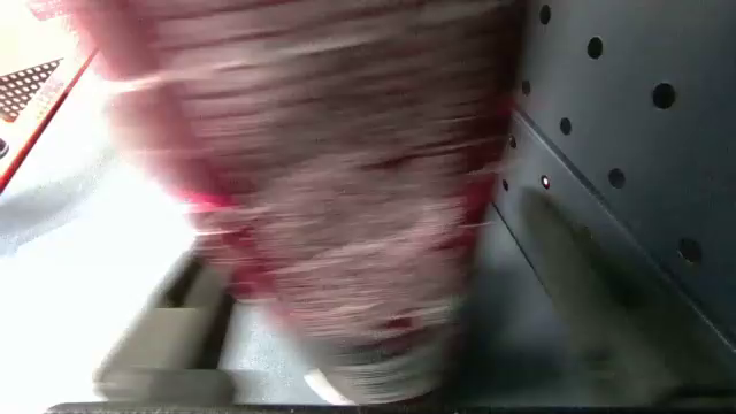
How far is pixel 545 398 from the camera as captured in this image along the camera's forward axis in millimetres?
147

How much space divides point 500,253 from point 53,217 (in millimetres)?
267

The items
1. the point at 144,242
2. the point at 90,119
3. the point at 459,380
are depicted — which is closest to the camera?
the point at 459,380

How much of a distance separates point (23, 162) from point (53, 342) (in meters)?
0.169

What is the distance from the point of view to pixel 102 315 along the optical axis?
0.187m

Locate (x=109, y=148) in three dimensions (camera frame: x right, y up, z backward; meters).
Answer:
(-0.189, 0.042, -0.275)

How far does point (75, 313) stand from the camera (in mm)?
189

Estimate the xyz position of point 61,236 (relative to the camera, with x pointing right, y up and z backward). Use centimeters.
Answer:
(-18.1, -1.8, -22.2)

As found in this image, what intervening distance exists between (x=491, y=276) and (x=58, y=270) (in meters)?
0.233

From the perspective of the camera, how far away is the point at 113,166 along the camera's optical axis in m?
0.260

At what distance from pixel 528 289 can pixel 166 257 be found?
0.622ft

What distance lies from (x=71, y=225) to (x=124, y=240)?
1.62 inches

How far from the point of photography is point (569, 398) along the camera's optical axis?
0.145m

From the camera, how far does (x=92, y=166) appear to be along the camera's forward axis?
0.264 meters

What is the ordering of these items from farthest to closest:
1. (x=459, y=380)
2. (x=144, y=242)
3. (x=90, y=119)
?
(x=90, y=119), (x=144, y=242), (x=459, y=380)

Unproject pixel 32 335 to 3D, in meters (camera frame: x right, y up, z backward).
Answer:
(-0.163, -0.063, -0.183)

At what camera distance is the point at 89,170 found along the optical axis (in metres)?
0.260

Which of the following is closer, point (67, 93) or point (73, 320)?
point (73, 320)

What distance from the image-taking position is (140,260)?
8.12 inches

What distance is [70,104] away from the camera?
326 millimetres

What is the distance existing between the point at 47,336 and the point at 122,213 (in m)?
0.076

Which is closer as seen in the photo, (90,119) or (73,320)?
(73,320)
